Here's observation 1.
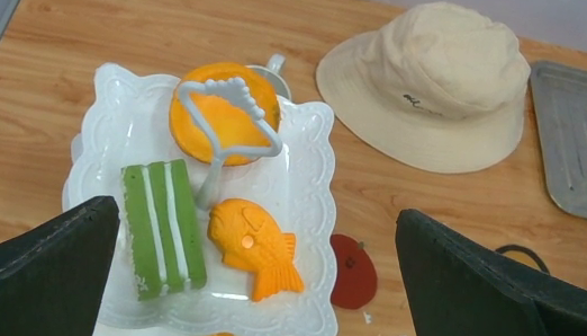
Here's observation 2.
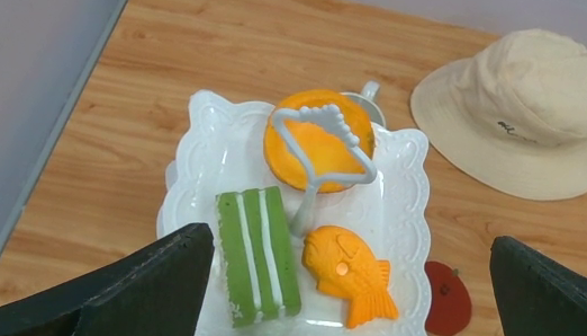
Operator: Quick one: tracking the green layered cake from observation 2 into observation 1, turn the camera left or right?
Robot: left
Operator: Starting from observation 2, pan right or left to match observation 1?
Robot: right
